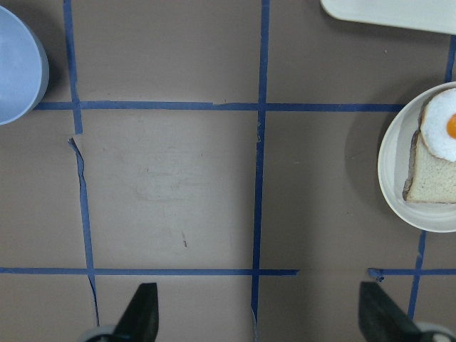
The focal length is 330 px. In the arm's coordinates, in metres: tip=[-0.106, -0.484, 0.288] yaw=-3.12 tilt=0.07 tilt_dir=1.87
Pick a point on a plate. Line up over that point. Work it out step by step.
Plate: at (436, 217)
Spot straight below the gripper: (236, 174)
Gap right in the picture ≈ 0.277 m
Gap up in the picture ≈ -0.065 m
Picture right, in the arm's axes = (cos(yaw), sin(yaw)) = (cos(-3.12), sin(-3.12)) = (-1.000, -0.022)
Picture up, in the arm's axes = (-sin(yaw), cos(yaw)) = (0.022, -1.000)
Move = gap right × picture right + gap up × picture up = 0.277 × (-1.000, -0.022) + (-0.065) × (0.022, -1.000) = (-0.278, 0.059) m
New position = tip + move = (-0.106, -0.484) + (-0.278, 0.059) = (-0.384, -0.425) m
Length of the move = √((-0.278)² + 0.059²) = 0.284 m
Lined up before the move (within 0.02 m)? 0.284 ≥ 0.02, so no
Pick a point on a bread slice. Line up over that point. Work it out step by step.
Bread slice: at (431, 181)
Spot straight below the gripper: (236, 174)
Gap right in the picture ≈ 0.258 m
Gap up in the picture ≈ -0.011 m
Picture right, in the arm's axes = (cos(yaw), sin(yaw)) = (cos(-3.12), sin(-3.12)) = (-1.000, -0.022)
Picture up, in the arm's axes = (-sin(yaw), cos(yaw)) = (0.022, -1.000)
Move = gap right × picture right + gap up × picture up = 0.258 × (-1.000, -0.022) + (-0.011) × (0.022, -1.000) = (-0.258, 0.005) m
New position = tip + move = (-0.106, -0.484) + (-0.258, 0.005) = (-0.364, -0.479) m
Length of the move = √((-0.258)² + 0.005²) = 0.258 m
Lined up before the move (within 0.02 m)? 0.258 ≥ 0.02, so no
